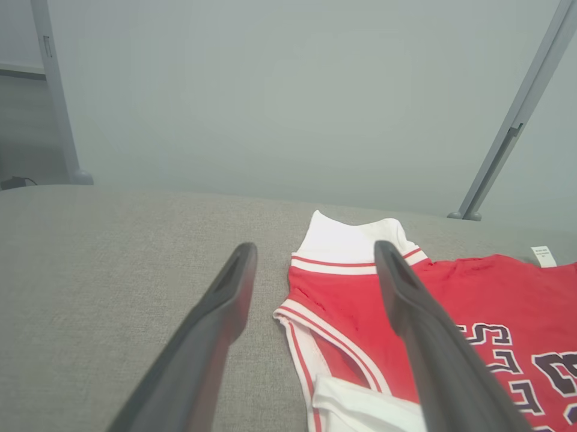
Q1. In this image, is the garment at pixel (478, 299) over 41 cm away from the camera? Return a boolean.
A1. false

Q2. At what distance from the camera does the spot at (283, 208) appear? In centimetres, please.
A2. 41.7

Q3. Which is farther away in this picture, the spot at (277, 219) or the spot at (450, 50)?
A3. spot at (450, 50)

Q4. Distance, the spot at (450, 50) to the garment at pixel (478, 299)? In centimetres, please.
A4. 54.8

